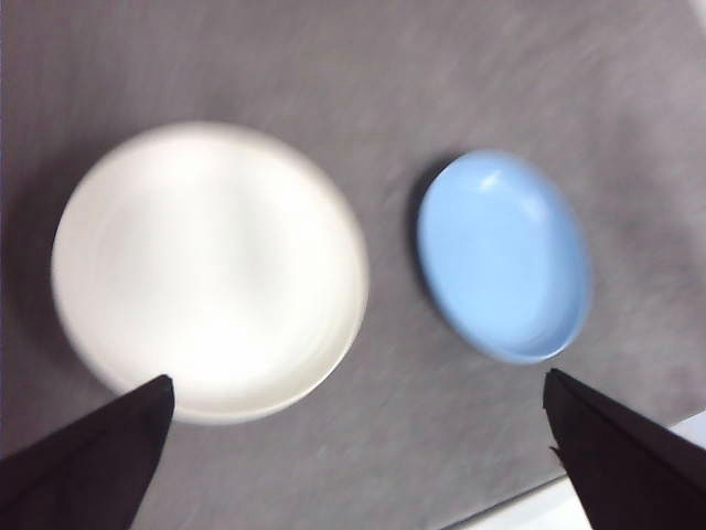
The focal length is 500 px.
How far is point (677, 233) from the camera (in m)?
0.67
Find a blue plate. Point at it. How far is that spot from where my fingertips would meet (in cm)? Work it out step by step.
Where the fingertips would meet: at (365, 385), depth ≈ 12.3 cm
Blue plate: at (503, 254), depth ≈ 49.0 cm
Forward = object depth - fingertip depth = 49.0 - 12.3 = 36.7 cm
Right of the fingertips ≈ 13.8 cm
Down from the fingertips ≈ -4.0 cm
Total distance = sqrt(forward^2 + right^2 + down^2) = sqrt(36.7^2 + 13.8^2 + (-4.0)^2) = 39.4 cm
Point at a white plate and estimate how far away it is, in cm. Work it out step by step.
Location: (210, 264)
Edge pixels: (65, 209), (356, 334)
Apparent size = sqrt((356 - 65)^2 + (334 - 209)^2) = 317 px
True size ≈ 20.6 cm
Depth = focal length * true size / apparent size = 500 * 20.6 / 317 = 32.5 cm
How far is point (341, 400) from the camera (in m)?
0.38
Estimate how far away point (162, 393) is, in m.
0.12
